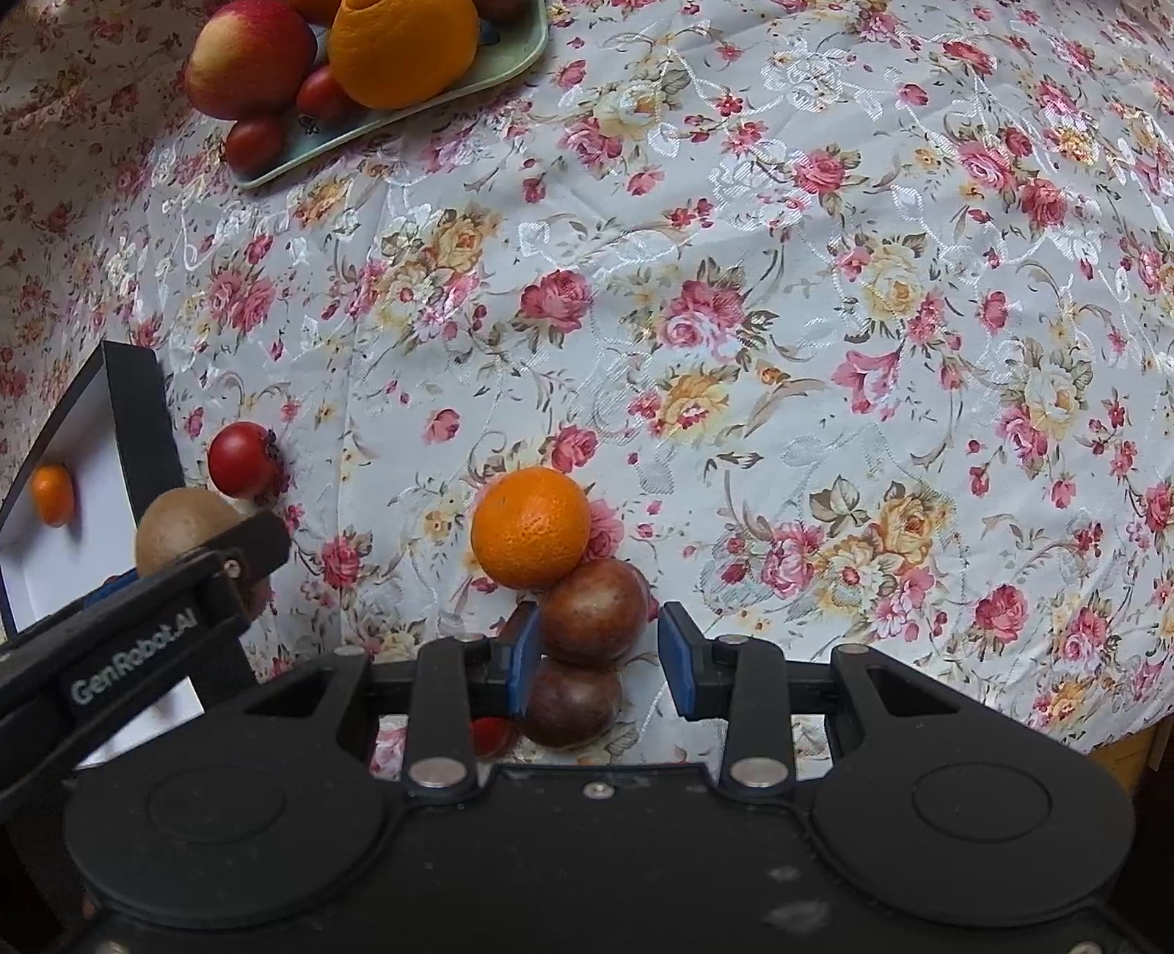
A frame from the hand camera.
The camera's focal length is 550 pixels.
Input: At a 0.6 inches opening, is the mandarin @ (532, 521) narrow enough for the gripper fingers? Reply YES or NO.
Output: NO
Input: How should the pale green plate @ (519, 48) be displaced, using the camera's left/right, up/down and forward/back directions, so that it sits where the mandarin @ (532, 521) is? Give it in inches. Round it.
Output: right: 1 inch, down: 8 inches, back: 1 inch
